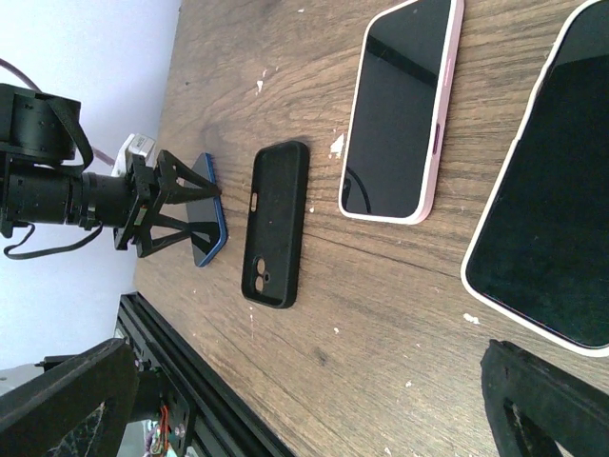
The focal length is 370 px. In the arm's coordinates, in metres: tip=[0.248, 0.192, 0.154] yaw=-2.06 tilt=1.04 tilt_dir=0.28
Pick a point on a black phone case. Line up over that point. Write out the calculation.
Black phone case: pixel (276, 219)
Where the gripper would land: (525, 340)
Offset right in the picture ≈ -0.204 m
Offset up in the picture ≈ 0.100 m
Picture right, in the arm's axes = (cos(yaw), sin(yaw)) = (cos(-2.06), sin(-2.06)) = (-0.470, -0.883)
Picture up, in the arm's axes = (-sin(yaw), cos(yaw)) = (0.883, -0.470)
Move = offset right × picture right + offset up × picture up = -0.204 × (-0.470, -0.883) + 0.100 × (0.883, -0.470) = (0.184, 0.133) m
New position = tip + move = (0.248, 0.192) + (0.184, 0.133) = (0.432, 0.325) m
Distance to move = √(0.184² + 0.133²) = 0.227 m
Lined up before moving (within 0.02 m)? 0.227 ≥ 0.02, so no
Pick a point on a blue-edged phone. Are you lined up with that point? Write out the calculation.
Blue-edged phone: pixel (206, 211)
Where the gripper would land: (525, 340)
Offset right in the picture ≈ -0.349 m
Offset up in the picture ≈ 0.137 m
Picture right, in the arm's axes = (cos(yaw), sin(yaw)) = (cos(-2.06), sin(-2.06)) = (-0.470, -0.883)
Picture up, in the arm's axes = (-sin(yaw), cos(yaw)) = (0.883, -0.470)
Move = offset right × picture right + offset up × picture up = -0.349 × (-0.470, -0.883) + 0.137 × (0.883, -0.470) = (0.285, 0.244) m
New position = tip + move = (0.248, 0.192) + (0.285, 0.244) = (0.533, 0.436) m
Distance to move = √(0.285² + 0.244²) = 0.375 m
Lined up (within 0.02 m)? 0.375 ≥ 0.02, so no
